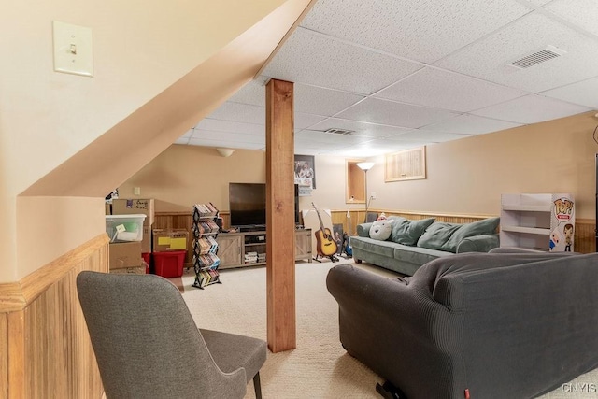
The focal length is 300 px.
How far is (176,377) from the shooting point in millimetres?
946

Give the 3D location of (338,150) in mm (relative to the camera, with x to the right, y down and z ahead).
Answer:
(752, -919, 5695)

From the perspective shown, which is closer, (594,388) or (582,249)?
(594,388)

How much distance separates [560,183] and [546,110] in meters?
0.94

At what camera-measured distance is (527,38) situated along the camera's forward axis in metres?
1.73

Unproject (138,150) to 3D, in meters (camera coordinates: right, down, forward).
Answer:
(-0.72, -0.22, 1.34)

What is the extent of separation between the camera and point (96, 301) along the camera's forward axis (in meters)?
0.92

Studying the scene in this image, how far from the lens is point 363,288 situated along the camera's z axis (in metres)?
1.78

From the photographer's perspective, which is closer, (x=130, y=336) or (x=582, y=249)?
(x=130, y=336)

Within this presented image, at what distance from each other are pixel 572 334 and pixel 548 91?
78.0 inches

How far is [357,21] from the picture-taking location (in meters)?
1.57

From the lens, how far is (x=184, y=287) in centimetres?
392

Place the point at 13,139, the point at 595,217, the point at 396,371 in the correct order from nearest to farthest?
the point at 13,139
the point at 396,371
the point at 595,217

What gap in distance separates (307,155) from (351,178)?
141cm

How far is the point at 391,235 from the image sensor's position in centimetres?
496

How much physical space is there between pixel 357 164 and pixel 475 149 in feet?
7.87

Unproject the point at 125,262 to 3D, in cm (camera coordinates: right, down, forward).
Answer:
(-166, 60, 289)

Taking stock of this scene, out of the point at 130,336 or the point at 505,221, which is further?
the point at 505,221

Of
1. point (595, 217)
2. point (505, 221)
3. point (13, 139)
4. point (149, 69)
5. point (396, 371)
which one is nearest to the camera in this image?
point (13, 139)

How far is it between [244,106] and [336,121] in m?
1.13

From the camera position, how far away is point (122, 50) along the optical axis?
0.85m

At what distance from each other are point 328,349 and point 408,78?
2162 mm

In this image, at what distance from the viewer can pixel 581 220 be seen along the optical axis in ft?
10.9
